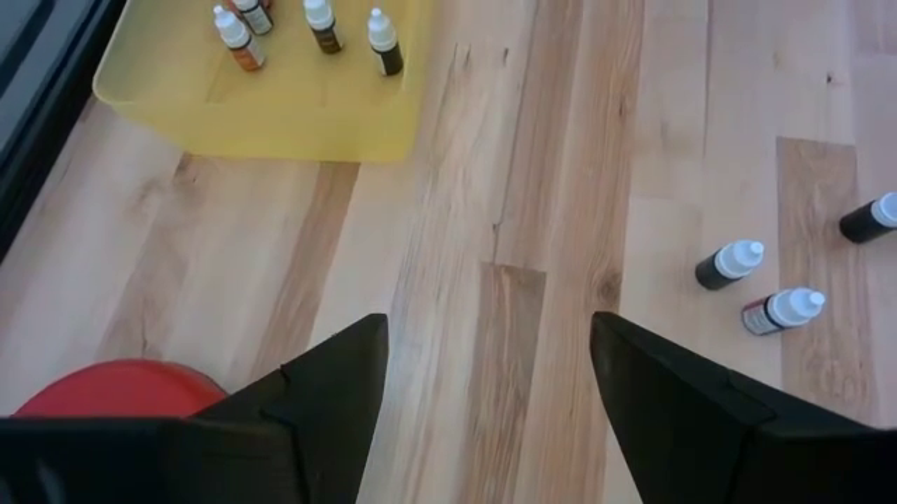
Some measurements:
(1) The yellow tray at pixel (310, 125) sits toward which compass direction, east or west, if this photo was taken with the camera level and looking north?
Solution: west
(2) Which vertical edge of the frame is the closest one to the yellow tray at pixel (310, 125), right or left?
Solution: left
